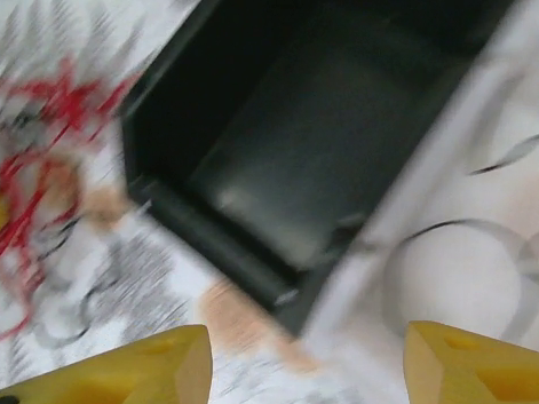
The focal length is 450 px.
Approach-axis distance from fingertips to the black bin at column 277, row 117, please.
About 18.6 centimeters.

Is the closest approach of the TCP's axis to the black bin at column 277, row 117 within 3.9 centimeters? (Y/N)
Y.

